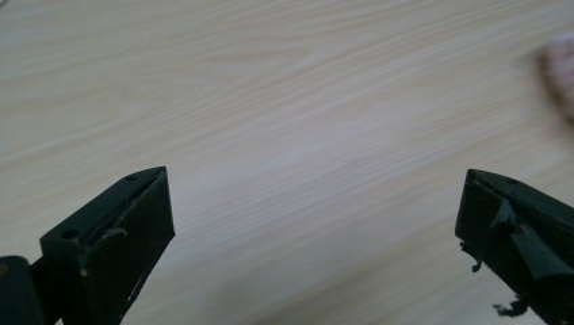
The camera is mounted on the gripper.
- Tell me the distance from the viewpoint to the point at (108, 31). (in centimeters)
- about 20.6 centimeters
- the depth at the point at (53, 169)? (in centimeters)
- about 15.3 centimeters
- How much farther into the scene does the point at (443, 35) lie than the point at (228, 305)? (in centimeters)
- about 8.5 centimeters
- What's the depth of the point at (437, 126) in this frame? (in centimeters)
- about 16.4 centimeters
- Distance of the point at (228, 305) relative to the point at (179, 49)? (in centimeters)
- about 16.3 centimeters
